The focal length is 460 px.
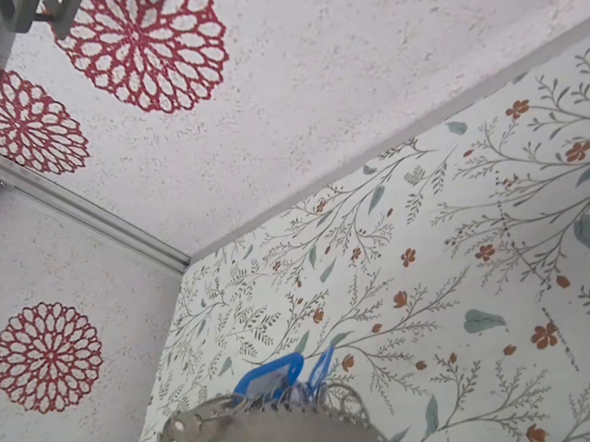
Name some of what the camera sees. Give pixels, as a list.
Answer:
- keyring (271, 379)

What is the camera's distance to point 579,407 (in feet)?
0.915

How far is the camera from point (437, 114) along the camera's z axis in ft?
1.662

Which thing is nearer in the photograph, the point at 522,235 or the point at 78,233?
the point at 522,235

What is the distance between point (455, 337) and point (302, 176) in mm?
352

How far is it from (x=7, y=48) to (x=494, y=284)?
0.594 m

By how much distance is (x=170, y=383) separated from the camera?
690 mm

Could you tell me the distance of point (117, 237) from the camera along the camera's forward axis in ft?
2.722

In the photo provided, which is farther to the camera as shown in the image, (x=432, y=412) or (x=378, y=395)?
(x=378, y=395)

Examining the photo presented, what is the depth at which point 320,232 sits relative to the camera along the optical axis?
0.565 meters

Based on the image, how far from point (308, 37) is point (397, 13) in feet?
0.290

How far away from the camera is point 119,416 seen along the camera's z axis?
73.9 cm

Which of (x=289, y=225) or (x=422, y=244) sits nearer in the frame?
(x=422, y=244)

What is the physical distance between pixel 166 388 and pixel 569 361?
1.876ft

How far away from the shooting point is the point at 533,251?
34.9cm

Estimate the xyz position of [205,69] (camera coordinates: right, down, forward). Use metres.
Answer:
(-0.107, -0.163, 0.546)

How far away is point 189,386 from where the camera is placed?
63.8 cm

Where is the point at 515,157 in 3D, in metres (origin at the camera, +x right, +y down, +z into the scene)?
(0.177, -0.046, 0.402)
